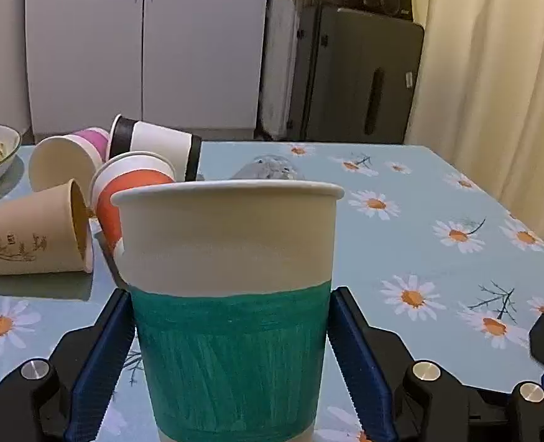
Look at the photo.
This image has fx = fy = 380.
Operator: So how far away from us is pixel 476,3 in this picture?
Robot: 933mm
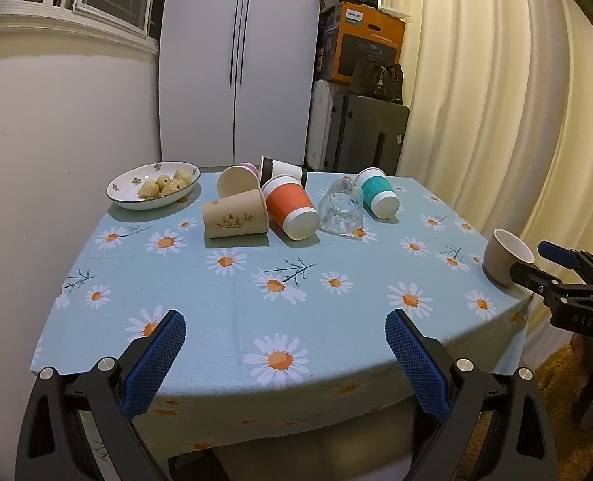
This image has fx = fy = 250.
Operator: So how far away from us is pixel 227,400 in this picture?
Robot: 187mm
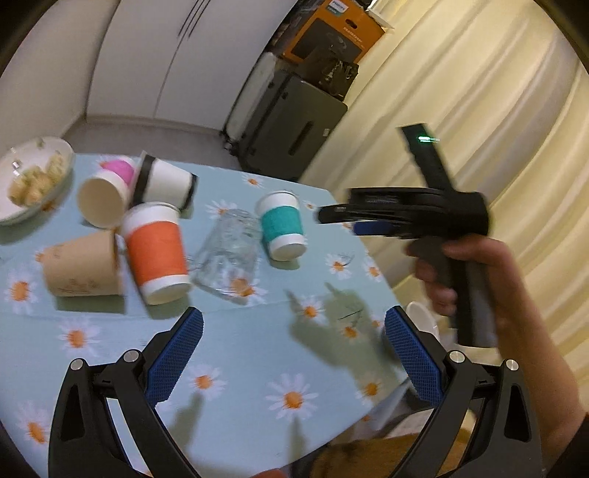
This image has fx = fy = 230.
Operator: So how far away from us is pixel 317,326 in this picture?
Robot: 314mm
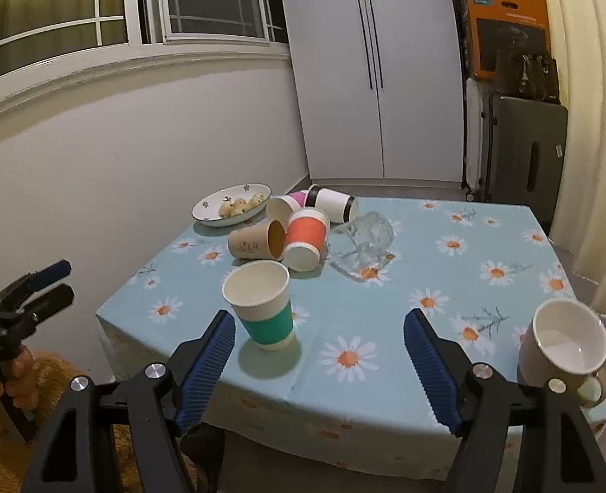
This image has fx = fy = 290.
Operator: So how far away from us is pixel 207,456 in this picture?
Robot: 511mm
